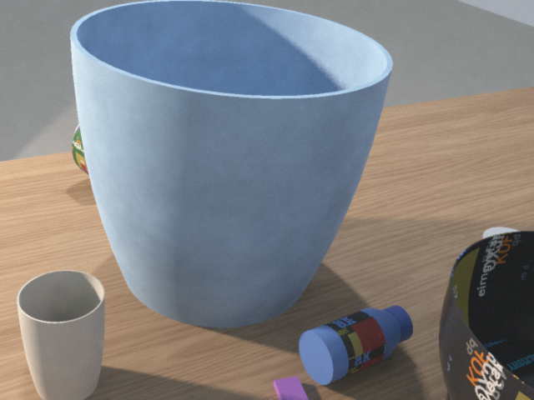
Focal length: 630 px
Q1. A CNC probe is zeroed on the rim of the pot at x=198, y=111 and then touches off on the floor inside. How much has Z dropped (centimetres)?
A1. 21.3

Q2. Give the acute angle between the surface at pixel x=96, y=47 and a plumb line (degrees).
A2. 1

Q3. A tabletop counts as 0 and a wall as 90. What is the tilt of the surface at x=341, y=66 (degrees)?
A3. 87

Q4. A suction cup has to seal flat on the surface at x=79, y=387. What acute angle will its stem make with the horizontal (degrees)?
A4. 8

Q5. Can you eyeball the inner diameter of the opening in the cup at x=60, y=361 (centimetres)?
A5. 5.4

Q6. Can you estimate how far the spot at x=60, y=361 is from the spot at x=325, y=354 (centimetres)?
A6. 18.7

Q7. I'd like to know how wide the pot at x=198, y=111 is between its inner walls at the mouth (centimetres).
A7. 23.9

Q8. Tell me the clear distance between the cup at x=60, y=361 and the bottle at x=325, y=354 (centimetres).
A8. 14.9

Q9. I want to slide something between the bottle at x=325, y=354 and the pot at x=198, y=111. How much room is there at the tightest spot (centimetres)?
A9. 4.1

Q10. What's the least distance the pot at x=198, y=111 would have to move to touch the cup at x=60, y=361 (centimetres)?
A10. 4.8

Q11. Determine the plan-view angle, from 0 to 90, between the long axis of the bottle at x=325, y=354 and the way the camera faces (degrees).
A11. 53

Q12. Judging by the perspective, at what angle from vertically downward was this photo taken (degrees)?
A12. 60

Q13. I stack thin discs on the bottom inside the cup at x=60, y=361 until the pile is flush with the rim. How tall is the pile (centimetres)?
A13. 7.8

